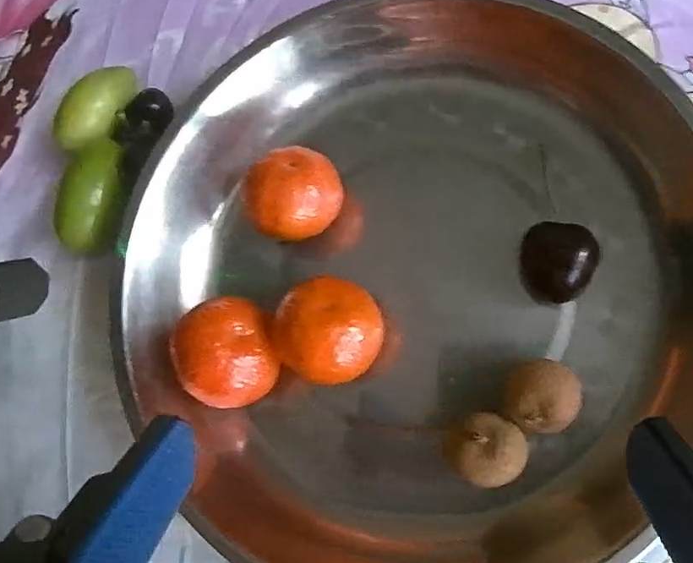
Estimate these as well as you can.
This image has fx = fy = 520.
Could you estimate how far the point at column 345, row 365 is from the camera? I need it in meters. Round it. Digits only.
0.17
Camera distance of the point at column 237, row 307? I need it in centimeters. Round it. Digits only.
18
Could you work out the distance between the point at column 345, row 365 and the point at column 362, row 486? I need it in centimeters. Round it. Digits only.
5
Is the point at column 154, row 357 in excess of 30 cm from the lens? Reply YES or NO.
NO
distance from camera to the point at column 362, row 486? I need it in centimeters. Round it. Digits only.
18
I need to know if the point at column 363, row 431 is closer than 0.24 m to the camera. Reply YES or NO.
YES
